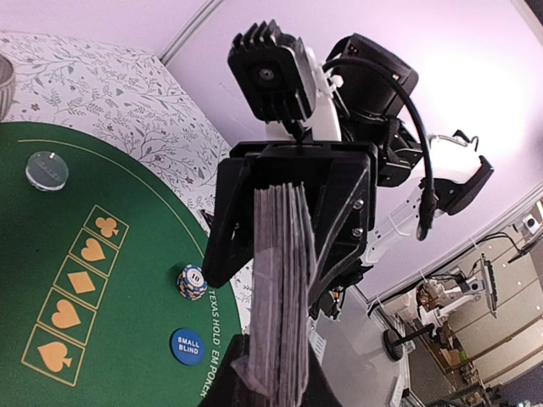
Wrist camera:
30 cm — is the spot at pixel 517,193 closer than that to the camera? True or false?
false
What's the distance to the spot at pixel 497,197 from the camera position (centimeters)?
64.1 cm
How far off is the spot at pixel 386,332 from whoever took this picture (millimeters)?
797 mm
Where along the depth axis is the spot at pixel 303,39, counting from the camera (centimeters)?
69.5 cm
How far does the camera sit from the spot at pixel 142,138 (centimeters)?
50.0 cm
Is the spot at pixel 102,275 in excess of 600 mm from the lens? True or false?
false
